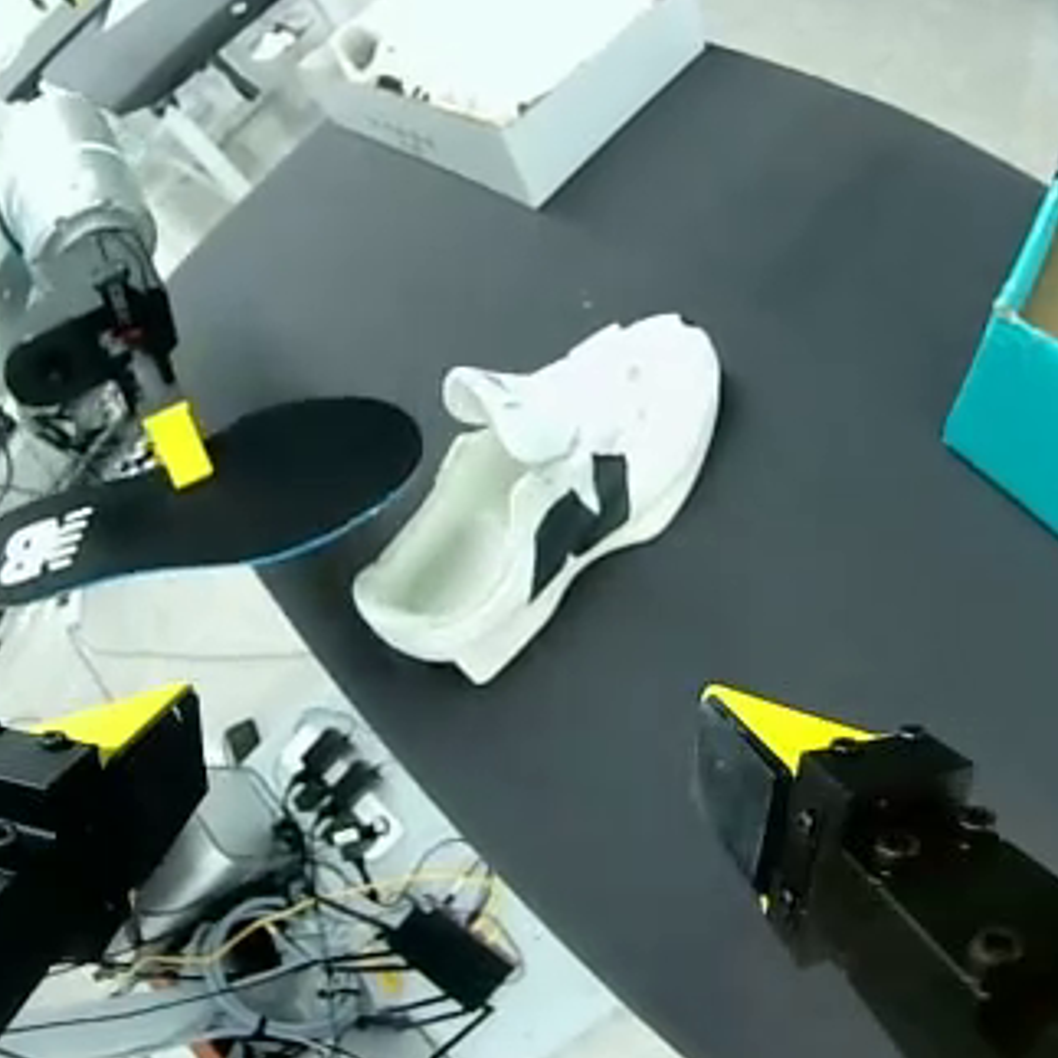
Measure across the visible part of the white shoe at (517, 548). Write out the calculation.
Actual size ≈ 24.1 cm
Endpoints: (462, 671), (617, 327)
Apparent size = √((617 - 462)² + (671 - 327)²) = 377 px
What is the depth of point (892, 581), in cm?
37.1
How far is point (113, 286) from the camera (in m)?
0.340
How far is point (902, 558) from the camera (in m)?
0.374
